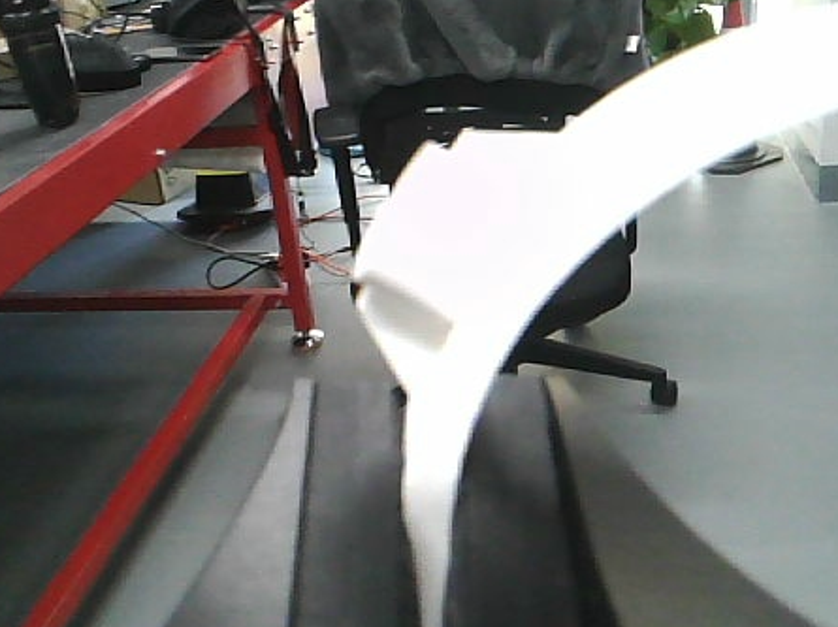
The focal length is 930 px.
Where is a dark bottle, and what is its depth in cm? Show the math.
Pixel: (32, 21)
Edge pixels: (18, 67), (67, 49)
Apparent size = √((67 − 18)² + (67 − 49)²) = 52 px
Actual size ≈ 7.4 cm
Distance from the camera = focal length × actual size / apparent size = 930 × 7.4 / 52 = 132.3 cm
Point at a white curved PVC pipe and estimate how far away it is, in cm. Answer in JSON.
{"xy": [488, 223], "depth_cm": 9.6}
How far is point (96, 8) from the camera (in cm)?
212.9
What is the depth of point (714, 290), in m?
2.19
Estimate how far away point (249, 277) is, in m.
2.48
